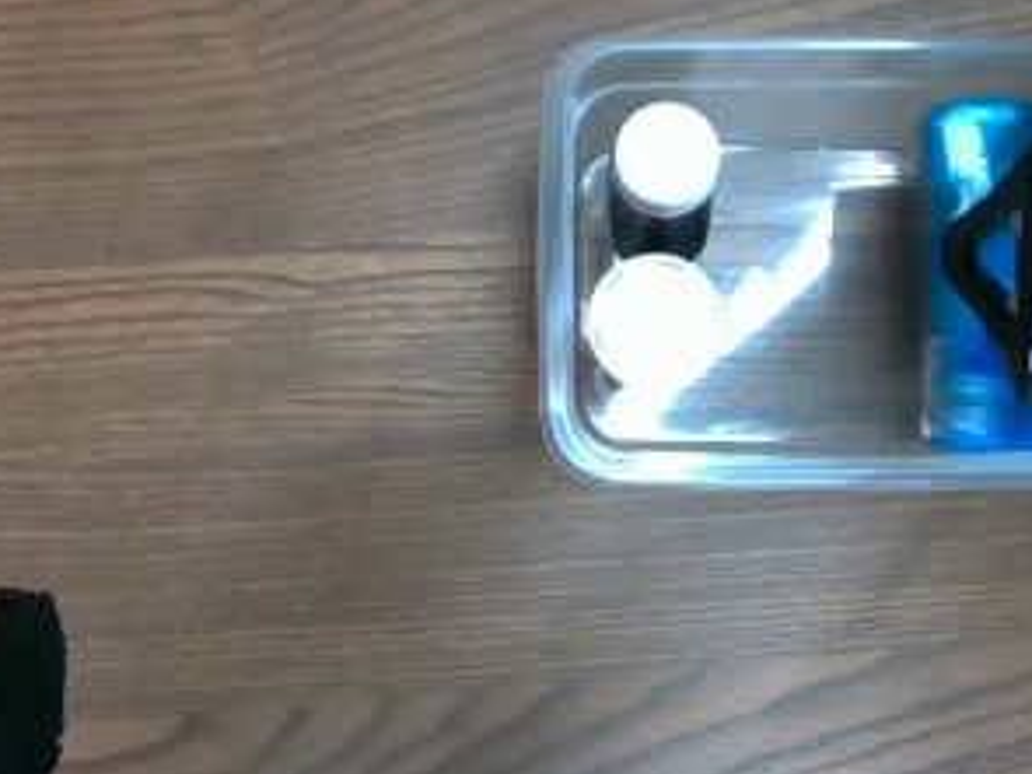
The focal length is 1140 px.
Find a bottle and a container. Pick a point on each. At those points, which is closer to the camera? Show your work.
Bottle: pixel (669, 141), depth ~ 31.6 cm
Container: pixel (792, 415), depth ~ 42.2 cm
Compare the depths: 31.6 < 42.2
Closer to the camera: bottle
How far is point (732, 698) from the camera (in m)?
0.405
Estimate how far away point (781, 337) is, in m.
0.426
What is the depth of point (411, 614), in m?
0.405
